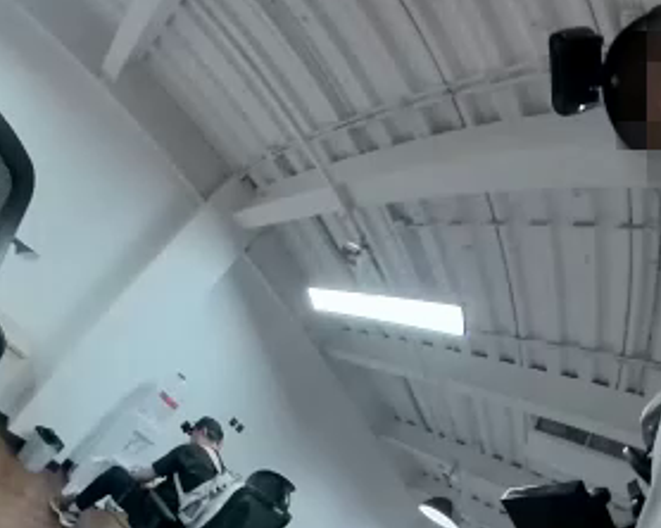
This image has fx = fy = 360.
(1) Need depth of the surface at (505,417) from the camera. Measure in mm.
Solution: 3526 millimetres
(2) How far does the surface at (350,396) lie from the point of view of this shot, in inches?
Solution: 179.3 inches
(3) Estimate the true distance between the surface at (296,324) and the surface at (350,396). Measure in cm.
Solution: 142.8 centimetres
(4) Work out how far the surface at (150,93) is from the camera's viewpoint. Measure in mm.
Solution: 2706 millimetres
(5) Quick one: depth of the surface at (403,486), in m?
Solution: 5.636 metres
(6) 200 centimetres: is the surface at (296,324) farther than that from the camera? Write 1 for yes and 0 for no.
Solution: 1
